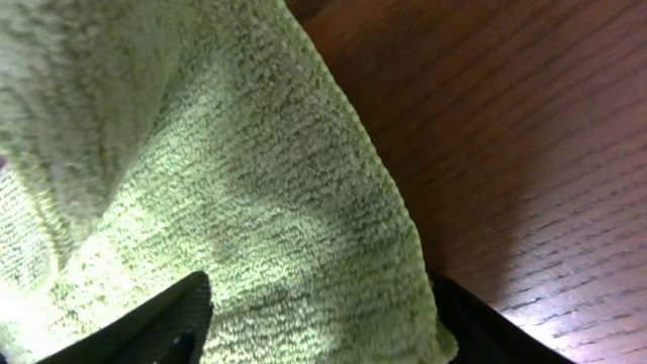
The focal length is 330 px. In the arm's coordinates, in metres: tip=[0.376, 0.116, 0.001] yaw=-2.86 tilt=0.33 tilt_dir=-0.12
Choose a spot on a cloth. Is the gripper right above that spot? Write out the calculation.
Cloth: at (194, 165)
Going straight down, the gripper lands at: (319, 301)
Offset right in the image ~ -0.039 m
Offset up in the image ~ 0.037 m
Image right, in the arm's axes = (cos(yaw), sin(yaw)) = (cos(-2.86), sin(-2.86)) = (-0.961, -0.278)
Image up, in the arm's axes = (-sin(yaw), cos(yaw)) = (0.278, -0.961)
Move = offset right * image right + offset up * image up = -0.039 * (-0.961, -0.278) + 0.037 * (0.278, -0.961) = (0.048, -0.025) m
Target = tip + move = (0.376, 0.116) + (0.048, -0.025) = (0.424, 0.091) m
Length of the move = sqrt(0.048**2 + (-0.025)**2) = 0.054 m
Lined up (within 0.02 m)? 0.054 >= 0.02, so no
